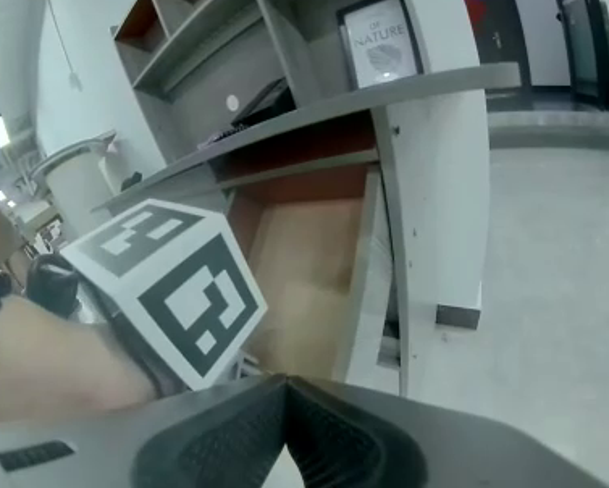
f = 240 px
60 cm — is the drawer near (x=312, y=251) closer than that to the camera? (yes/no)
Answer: Yes
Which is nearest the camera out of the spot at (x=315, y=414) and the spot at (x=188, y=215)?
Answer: spot at (x=315, y=414)
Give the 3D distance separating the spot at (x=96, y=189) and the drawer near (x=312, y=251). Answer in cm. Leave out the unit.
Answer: 130.1
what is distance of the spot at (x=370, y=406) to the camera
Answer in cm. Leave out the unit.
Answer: 7.3
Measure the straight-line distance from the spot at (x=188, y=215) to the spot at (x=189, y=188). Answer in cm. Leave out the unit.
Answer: 25.9
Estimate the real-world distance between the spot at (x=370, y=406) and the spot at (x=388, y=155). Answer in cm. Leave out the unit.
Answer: 16.7
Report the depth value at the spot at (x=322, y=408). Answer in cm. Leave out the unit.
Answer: 7.7
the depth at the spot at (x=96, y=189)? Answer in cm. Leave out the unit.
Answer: 97.2
